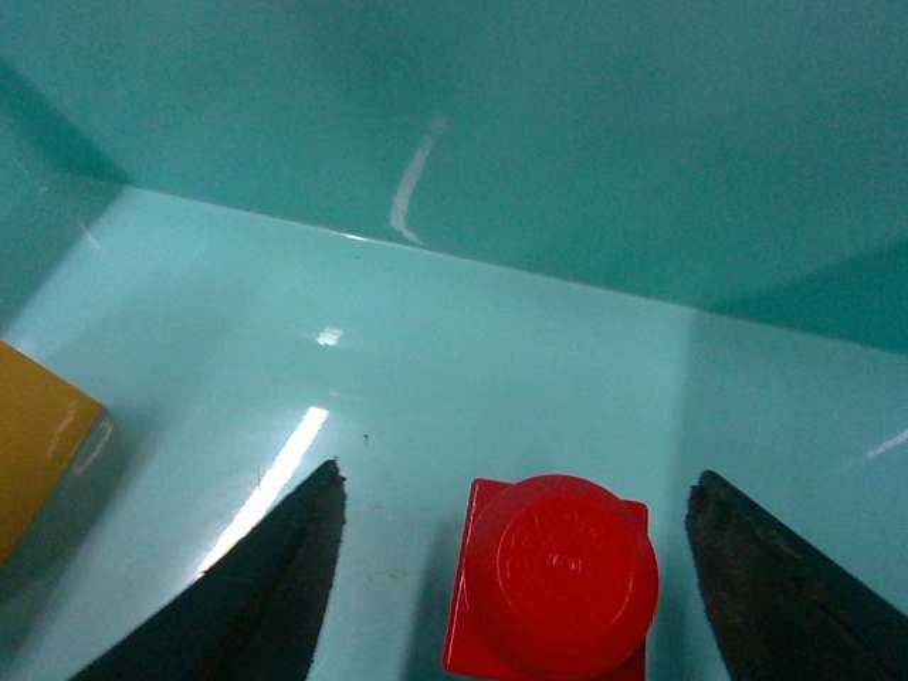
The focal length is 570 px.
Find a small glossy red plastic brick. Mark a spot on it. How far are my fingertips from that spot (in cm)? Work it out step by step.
Where the fingertips would meet: at (510, 484), depth ≈ 10.1 cm
Small glossy red plastic brick: at (554, 582), depth ≈ 7.8 cm
Forward = object depth − fingertip depth = 7.8 − 10.1 = -2.3 cm
Right of the fingertips ≈ 0.4 cm
Down from the fingertips ≈ 0.8 cm
Straight-line distance = √(forward² + right² + down²) = √((-2.3)² + 0.4² + 0.8²) = 2.5 cm
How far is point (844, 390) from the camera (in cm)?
14.7
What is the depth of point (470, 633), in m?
0.090
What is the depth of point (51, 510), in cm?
14.2
